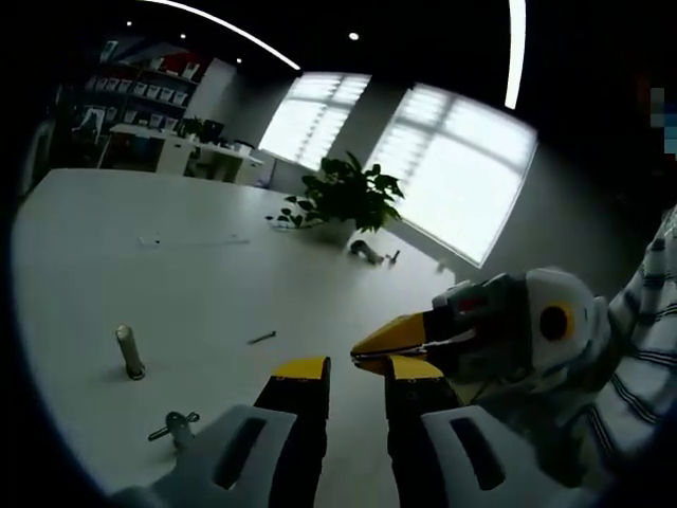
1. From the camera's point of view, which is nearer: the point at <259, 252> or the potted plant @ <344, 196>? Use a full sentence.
Of the point at <259, 252> and the potted plant @ <344, 196>, the camera is closer to the point at <259, 252>.
